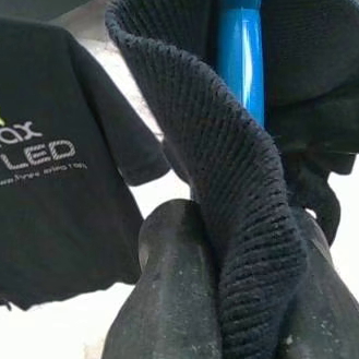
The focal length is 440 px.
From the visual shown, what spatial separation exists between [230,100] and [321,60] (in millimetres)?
62

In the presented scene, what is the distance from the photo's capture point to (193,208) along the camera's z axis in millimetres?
79

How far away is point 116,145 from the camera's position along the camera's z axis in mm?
535

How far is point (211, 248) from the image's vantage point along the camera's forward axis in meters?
0.070

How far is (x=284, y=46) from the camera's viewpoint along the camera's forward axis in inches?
4.38

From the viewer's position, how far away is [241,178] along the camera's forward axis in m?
0.064

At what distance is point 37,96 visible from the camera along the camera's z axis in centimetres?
48.4

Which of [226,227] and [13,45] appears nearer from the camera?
[226,227]

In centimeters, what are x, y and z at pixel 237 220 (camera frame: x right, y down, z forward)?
(0.8, 0.6, 6.4)

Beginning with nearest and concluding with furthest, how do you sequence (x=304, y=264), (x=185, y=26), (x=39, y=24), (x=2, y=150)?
1. (x=304, y=264)
2. (x=185, y=26)
3. (x=39, y=24)
4. (x=2, y=150)

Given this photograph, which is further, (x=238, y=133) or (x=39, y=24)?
(x=39, y=24)

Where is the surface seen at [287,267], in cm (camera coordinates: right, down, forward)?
(1.5, 1.2, 5.8)

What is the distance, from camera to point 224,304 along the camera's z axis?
0.059 meters

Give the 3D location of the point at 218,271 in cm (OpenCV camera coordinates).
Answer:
(0.6, 1.4, 6.6)

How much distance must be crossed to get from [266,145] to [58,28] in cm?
40.8

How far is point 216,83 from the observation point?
0.066 m

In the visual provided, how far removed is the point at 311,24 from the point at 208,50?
29mm

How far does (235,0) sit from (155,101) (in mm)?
33

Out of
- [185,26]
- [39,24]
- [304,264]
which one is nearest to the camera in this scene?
[304,264]

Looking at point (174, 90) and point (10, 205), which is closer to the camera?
point (174, 90)

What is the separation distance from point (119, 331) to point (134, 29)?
52 mm

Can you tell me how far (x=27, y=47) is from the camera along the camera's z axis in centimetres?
43.7

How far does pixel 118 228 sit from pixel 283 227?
1.976 feet
